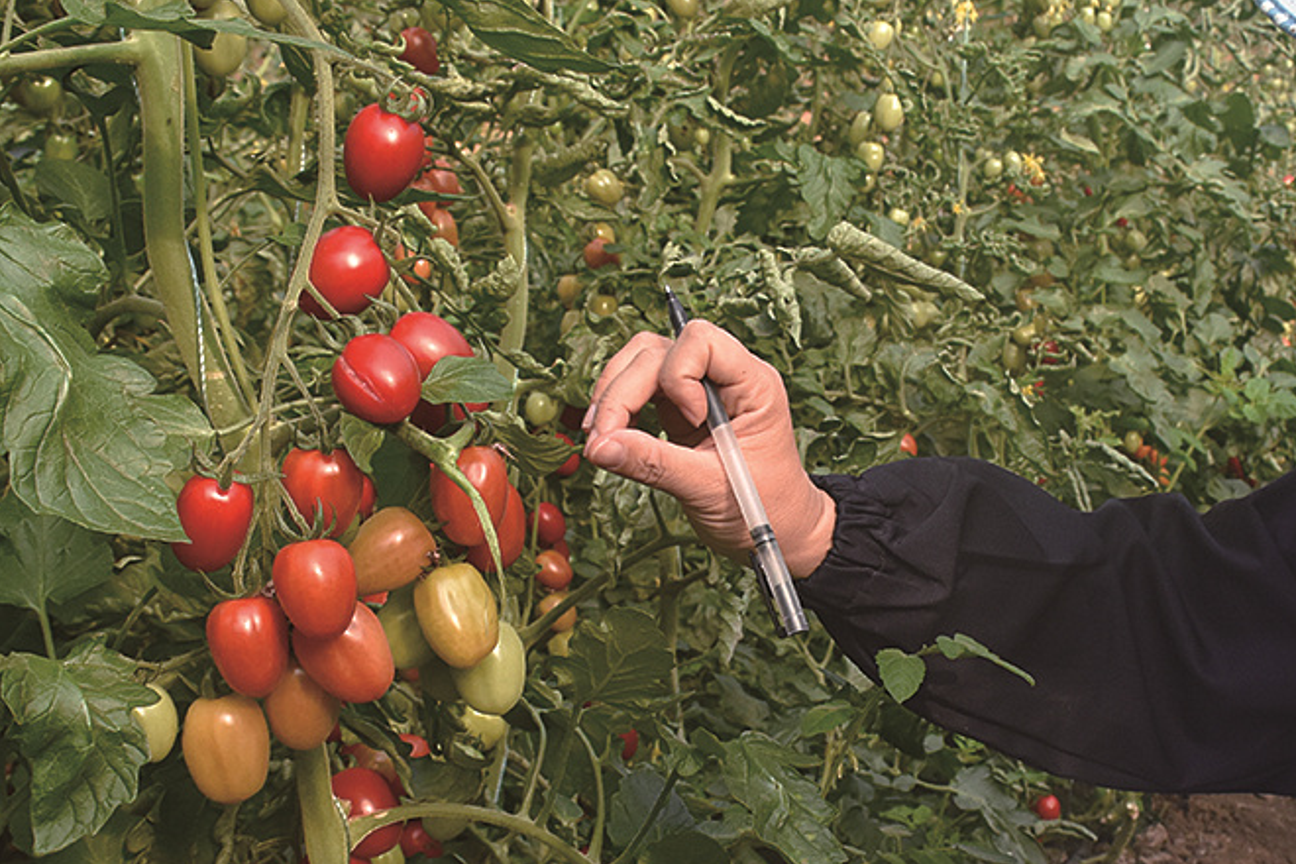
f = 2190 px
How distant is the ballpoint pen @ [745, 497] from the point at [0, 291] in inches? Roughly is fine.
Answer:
About 14in
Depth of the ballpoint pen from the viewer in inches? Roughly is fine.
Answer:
About 34in
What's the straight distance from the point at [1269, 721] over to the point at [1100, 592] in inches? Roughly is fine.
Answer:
About 4in
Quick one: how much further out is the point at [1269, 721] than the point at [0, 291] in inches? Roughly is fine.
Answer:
About 19in
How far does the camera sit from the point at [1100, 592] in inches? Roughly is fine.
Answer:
About 40in
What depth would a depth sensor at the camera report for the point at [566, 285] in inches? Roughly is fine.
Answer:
About 40in
